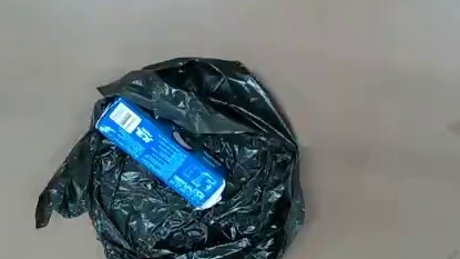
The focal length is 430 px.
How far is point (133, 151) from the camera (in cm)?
56.1
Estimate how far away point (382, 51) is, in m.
0.59
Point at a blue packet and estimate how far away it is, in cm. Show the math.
Pixel: (152, 140)
Opposite edges: (108, 107), (221, 196)
Apparent span = sqrt((221 - 108)**2 + (196 - 107)**2) = 144 px
Real span ~ 18.7 cm
Depth = focal length * real span / apparent span = 430 * 18.7 / 144 = 55.8 cm
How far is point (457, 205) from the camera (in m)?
0.65
